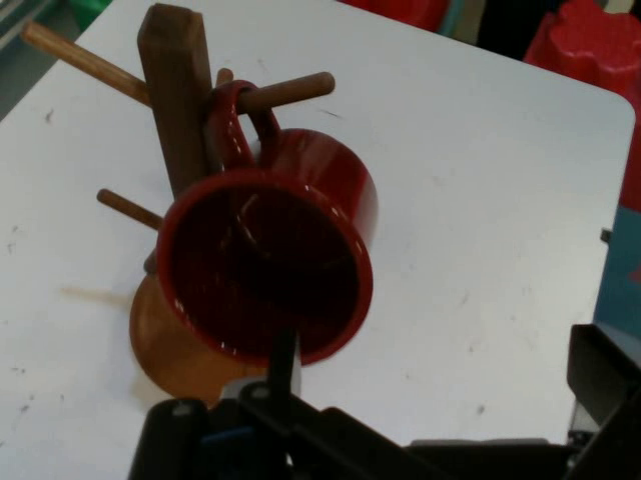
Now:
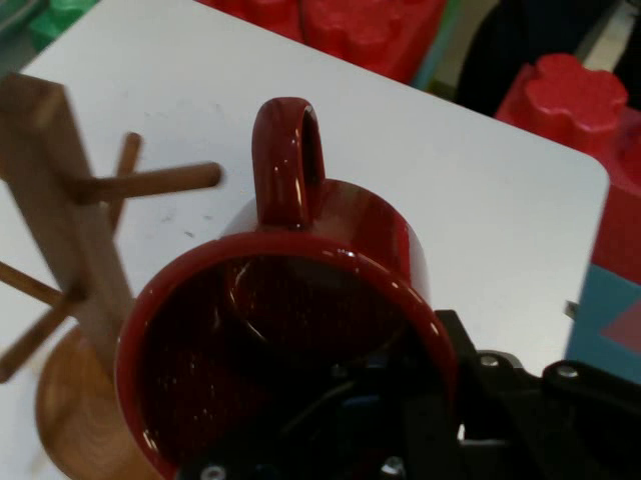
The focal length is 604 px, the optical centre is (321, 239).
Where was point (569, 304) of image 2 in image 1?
[604, 232]
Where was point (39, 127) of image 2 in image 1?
[188, 46]
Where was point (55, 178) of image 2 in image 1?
[194, 94]
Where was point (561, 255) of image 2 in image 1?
[594, 185]
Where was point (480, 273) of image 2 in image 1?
[519, 205]
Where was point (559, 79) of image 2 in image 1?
[581, 24]
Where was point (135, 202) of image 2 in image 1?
hidden
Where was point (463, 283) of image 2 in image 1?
[504, 215]
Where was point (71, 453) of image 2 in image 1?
[167, 373]
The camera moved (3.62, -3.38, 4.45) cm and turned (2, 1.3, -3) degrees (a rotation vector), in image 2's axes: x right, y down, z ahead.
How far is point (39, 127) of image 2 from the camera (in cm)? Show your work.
Match in image 1: (188, 46)
Lens distortion: small
With the camera's turn undone = (188, 46) rotated by (-2, -1.3, 3) degrees = (185, 61)
Shift in x = 185 - 39 = 146 px
Pixels from centre = 185 - 321 = -136 px
Depth = (focal length × move right - pixels from centre × move ahead) / shift = (604 × 3.62 - (-136) × 4.45) / 146 = (2186.48 - (-605.2)) / 146 = 2791.68 / 146 = 19.1 cm
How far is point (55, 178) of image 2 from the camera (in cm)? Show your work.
Match in image 1: (194, 94)
Lens distortion: small
With the camera's turn undone = (194, 94) rotated by (-2, -1.3, 3) degrees = (188, 109)
Shift in x = 188 - 55 = 133 px
Pixels from centre = 188 - 321 = -133 px
Depth = (focal length × move right - pixels from centre × move ahead) / shift = (604 × 3.62 - (-133) × 4.45) / 133 = (2186.48 - (-591.85)) / 133 = 2778.33 / 133 = 20.9 cm
